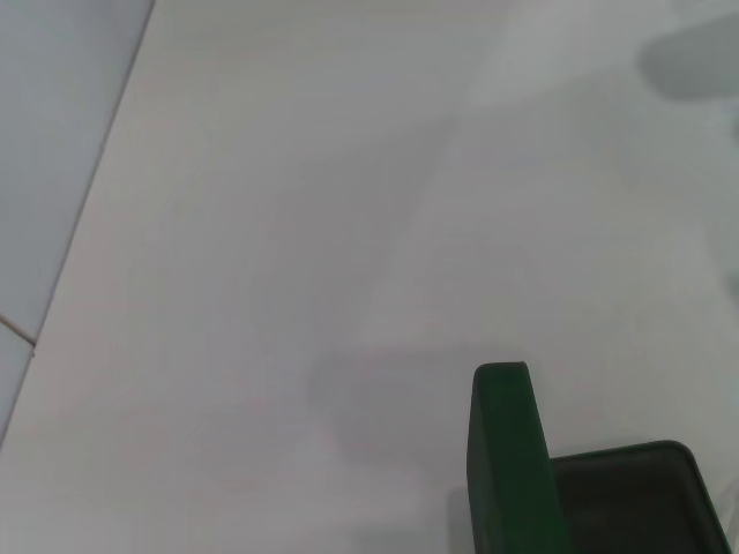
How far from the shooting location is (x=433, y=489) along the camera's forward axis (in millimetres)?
295

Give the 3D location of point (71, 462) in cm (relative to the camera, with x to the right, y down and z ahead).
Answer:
(-14.8, 9.3, 36.2)

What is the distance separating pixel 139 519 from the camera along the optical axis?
330 millimetres

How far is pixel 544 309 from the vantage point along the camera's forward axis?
0.33m

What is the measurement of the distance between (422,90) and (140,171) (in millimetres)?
201

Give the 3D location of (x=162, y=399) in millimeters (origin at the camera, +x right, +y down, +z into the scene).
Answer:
(-104, 62, 367)

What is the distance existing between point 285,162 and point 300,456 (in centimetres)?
20.1

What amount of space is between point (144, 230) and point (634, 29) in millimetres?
323

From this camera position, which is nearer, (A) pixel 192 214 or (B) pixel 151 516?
(B) pixel 151 516

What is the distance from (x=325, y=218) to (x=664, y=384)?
203 mm

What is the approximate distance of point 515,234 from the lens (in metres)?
0.36

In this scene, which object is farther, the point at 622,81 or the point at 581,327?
the point at 622,81

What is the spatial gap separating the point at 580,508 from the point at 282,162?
0.28 m

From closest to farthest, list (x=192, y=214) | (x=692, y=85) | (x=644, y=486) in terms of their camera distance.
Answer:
(x=644, y=486) < (x=692, y=85) < (x=192, y=214)

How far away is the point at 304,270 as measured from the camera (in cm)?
39.0

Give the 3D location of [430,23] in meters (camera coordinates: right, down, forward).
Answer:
(0.047, -0.177, 0.486)

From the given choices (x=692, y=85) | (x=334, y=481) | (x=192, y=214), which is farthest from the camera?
(x=192, y=214)

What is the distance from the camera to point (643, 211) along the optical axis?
34.3 centimetres

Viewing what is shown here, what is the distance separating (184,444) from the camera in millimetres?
347

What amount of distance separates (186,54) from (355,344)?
0.33m

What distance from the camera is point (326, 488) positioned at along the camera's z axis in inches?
12.20

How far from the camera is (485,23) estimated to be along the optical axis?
467 millimetres

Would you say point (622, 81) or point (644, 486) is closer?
point (644, 486)
